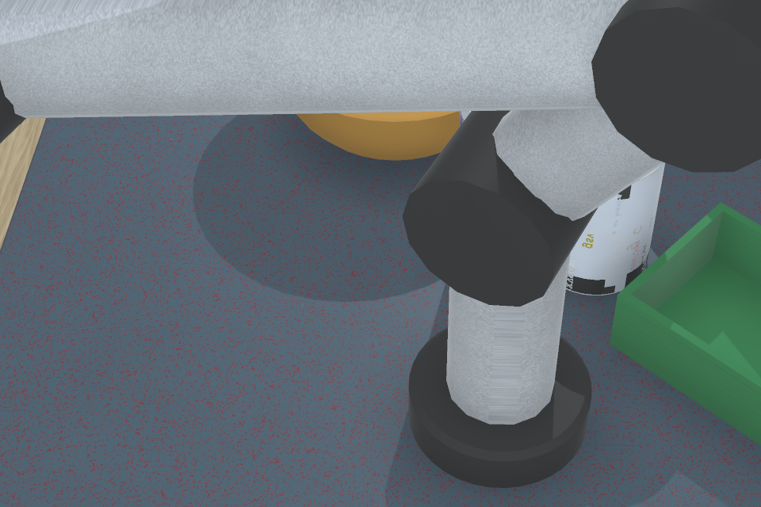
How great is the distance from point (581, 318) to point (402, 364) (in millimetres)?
121

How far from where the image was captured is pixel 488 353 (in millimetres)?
800

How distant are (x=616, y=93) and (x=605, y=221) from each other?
0.973 ft

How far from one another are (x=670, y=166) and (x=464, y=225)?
1.196 ft

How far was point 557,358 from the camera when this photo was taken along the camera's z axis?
34.57 inches

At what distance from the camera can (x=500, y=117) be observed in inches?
28.62

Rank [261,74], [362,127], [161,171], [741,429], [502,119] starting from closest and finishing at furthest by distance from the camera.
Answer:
[261,74]
[502,119]
[741,429]
[362,127]
[161,171]

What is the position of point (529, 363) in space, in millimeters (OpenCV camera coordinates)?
(82, 61, 808)

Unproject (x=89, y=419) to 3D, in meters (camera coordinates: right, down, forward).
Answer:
(-0.178, 0.102, 0.895)

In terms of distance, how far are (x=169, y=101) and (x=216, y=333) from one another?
28.7cm

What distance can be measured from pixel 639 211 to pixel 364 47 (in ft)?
1.050

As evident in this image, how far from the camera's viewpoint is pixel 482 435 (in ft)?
2.759

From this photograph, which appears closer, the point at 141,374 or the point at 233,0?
the point at 233,0

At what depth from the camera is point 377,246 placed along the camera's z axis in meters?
0.989

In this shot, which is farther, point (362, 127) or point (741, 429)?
point (362, 127)

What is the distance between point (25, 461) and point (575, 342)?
0.347 m

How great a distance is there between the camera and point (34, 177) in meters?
1.039

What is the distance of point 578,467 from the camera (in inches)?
34.12

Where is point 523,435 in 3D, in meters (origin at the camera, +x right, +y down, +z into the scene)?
(0.082, 0.104, 0.840)

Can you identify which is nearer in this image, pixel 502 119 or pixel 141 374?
pixel 502 119

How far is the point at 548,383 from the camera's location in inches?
32.99

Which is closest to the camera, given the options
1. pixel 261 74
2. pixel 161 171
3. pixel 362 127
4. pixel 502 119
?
pixel 261 74

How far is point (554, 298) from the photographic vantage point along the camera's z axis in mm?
779
